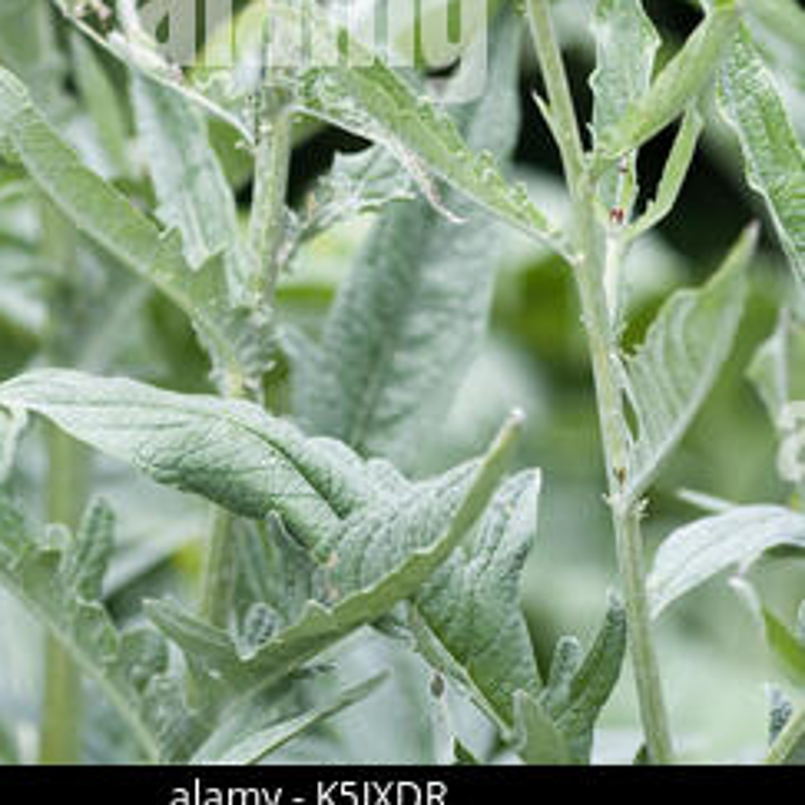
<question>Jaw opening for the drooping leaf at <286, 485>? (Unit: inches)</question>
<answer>Maybe 1.8 inches.</answer>
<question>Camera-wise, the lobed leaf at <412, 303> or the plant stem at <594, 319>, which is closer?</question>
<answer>The plant stem is closest.</answer>
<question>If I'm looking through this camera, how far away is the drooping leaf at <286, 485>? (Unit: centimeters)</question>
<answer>The depth is 65.7 centimeters.</answer>
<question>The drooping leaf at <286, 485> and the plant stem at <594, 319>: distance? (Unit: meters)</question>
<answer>About 0.068 meters, straight-line.</answer>
